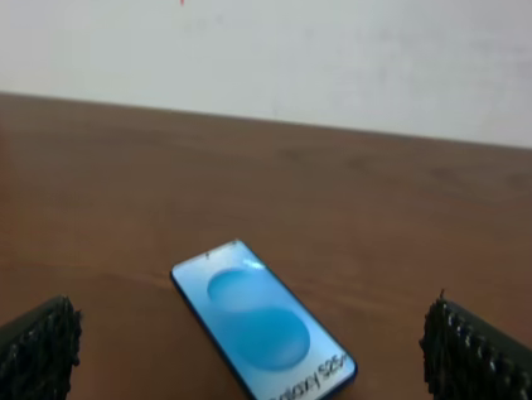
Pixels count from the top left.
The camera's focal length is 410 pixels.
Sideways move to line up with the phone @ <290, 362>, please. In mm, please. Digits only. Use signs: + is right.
25
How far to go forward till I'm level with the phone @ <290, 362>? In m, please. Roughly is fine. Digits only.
0.13
